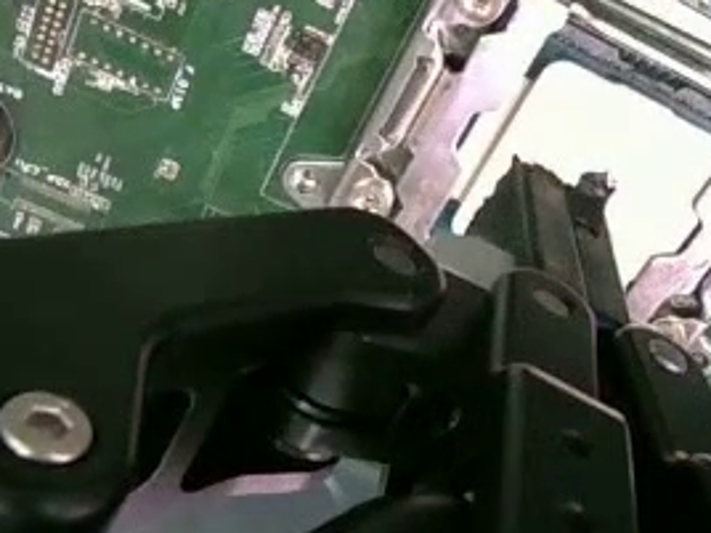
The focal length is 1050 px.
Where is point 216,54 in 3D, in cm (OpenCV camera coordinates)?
(-2.6, -4.0, 20.2)

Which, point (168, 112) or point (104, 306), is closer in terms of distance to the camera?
point (104, 306)

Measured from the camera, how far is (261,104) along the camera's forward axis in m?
0.206

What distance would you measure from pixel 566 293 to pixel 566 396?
0.097 ft

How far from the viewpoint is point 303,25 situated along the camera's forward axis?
0.197 m

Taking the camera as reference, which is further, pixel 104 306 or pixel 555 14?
pixel 555 14

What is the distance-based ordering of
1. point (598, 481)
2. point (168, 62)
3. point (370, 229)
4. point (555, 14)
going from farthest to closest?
point (168, 62) > point (555, 14) > point (370, 229) > point (598, 481)

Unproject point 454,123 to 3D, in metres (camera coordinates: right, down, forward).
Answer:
(0.019, -0.027, 0.196)

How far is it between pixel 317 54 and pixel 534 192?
0.066 meters

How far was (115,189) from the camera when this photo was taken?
0.221m

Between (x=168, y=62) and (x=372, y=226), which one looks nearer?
(x=372, y=226)

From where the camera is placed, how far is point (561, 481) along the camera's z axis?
8.3cm

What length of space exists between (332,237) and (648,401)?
3.8 cm

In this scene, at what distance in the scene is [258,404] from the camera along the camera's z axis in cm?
10.8

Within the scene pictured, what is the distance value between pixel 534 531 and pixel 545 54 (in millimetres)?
127

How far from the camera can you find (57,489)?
6.9cm

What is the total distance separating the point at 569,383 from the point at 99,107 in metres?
0.135

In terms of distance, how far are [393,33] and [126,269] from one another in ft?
0.378

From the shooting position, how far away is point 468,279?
0.413 ft

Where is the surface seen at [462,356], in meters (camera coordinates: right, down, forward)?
(0.012, 0.010, 0.111)

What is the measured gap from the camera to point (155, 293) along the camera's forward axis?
0.299 ft

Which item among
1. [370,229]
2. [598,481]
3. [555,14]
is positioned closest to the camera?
[598,481]

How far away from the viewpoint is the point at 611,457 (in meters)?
0.090
